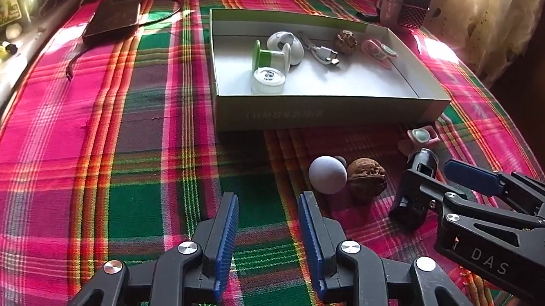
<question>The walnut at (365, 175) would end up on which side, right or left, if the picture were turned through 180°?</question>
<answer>Left</answer>
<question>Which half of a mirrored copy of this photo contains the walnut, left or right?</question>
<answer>Left</answer>
